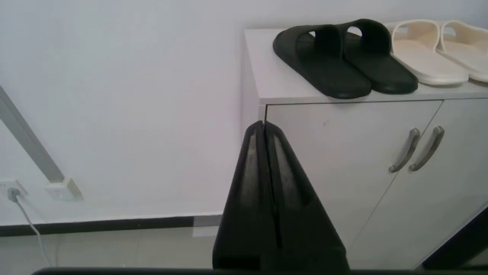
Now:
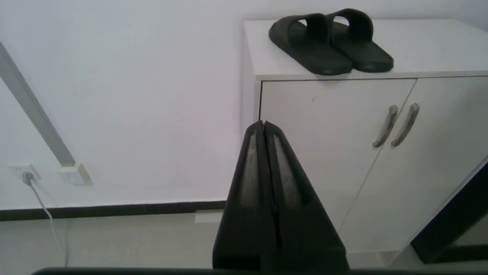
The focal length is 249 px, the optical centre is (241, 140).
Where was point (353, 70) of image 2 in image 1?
[372, 92]
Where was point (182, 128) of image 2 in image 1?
[178, 142]
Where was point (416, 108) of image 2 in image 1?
[441, 132]
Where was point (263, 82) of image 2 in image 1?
[268, 105]
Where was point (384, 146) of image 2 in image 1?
[401, 170]
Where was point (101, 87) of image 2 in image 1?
[89, 100]
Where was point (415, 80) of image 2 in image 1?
[442, 102]
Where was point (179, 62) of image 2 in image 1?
[174, 73]
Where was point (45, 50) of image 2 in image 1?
[26, 61]
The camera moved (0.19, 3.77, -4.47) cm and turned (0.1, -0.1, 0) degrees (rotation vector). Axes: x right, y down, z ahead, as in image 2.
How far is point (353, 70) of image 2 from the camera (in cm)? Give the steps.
Match in image 1: (372, 92)
Lens distortion: small
Without the rotation = (372, 92) rotated by (-0.1, 0.1, 0) degrees = (373, 92)
Shift in y = 92 - 70 = 22 px
Pixels from centre = 92 - 140 = -48 px
Depth = (focal length * move down - pixels from centre * move ahead) / shift = (249 * 3.77 - (-48) * (-4.47)) / 22 = (938.73 - 214.56) / 22 = 724.17 / 22 = 32.9 cm
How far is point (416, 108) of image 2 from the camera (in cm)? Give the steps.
Match in image 1: (441, 132)
Lens distortion: too large to triangulate
Estimated depth ≈ 36.7 cm
